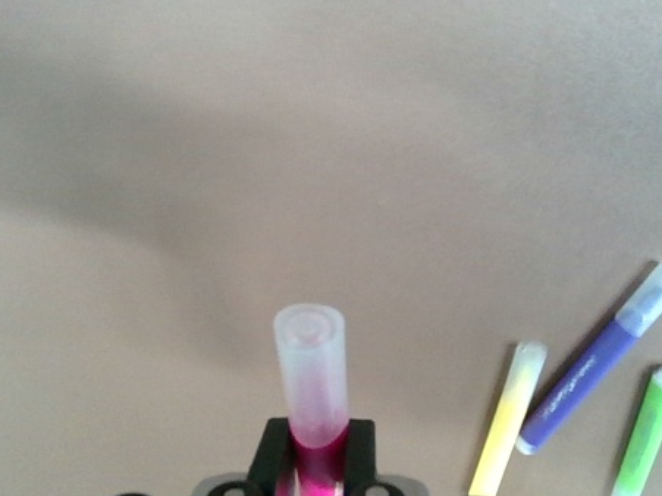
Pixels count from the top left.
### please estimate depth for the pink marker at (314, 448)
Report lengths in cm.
About 14.5 cm.

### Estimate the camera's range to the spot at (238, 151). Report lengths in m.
Somewhere near 0.234 m.

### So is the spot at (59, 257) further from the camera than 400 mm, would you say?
No

